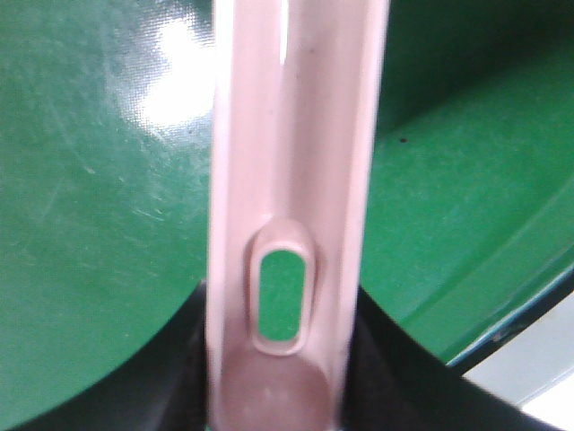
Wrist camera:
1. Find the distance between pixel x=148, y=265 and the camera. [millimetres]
227
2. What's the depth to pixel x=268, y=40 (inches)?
4.4
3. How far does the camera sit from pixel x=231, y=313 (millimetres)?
106
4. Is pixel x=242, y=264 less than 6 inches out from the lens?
Yep
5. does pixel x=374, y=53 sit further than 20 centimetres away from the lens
Nope
